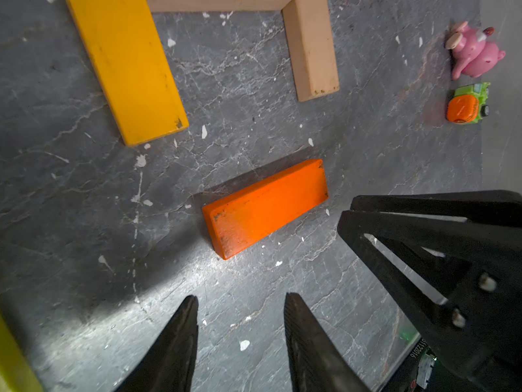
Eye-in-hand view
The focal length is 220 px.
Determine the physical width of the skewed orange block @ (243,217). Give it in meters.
0.030
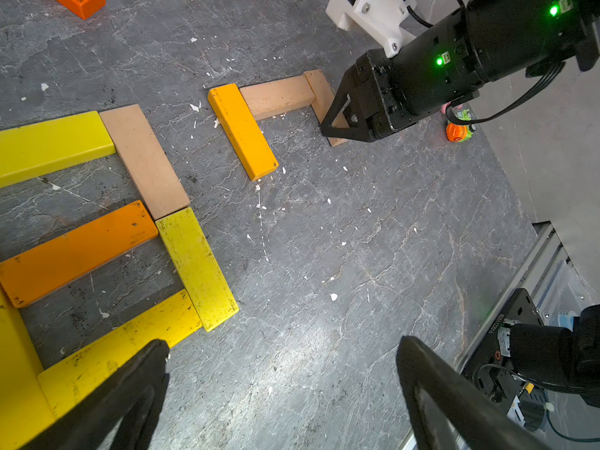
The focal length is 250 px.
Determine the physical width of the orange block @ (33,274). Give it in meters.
0.028
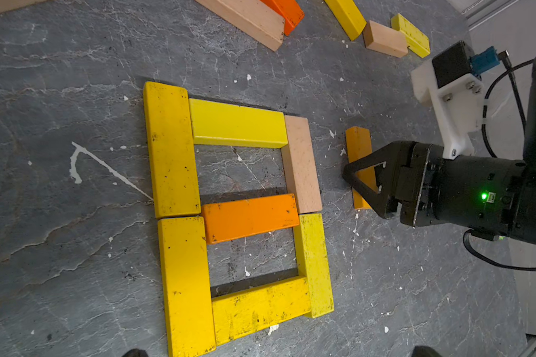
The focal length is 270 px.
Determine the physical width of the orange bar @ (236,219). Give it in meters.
0.027
